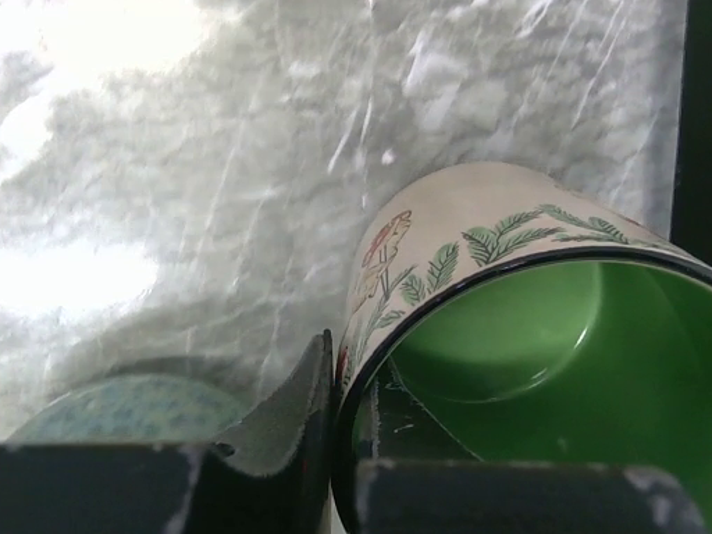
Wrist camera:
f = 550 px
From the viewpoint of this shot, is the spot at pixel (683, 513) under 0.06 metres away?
yes
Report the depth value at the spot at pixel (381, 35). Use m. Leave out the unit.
0.195
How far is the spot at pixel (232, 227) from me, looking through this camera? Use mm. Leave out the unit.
202
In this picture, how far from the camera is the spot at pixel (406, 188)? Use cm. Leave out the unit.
20.5
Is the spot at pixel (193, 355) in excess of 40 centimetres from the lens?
no
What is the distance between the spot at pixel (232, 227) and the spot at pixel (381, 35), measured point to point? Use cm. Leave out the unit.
8.7
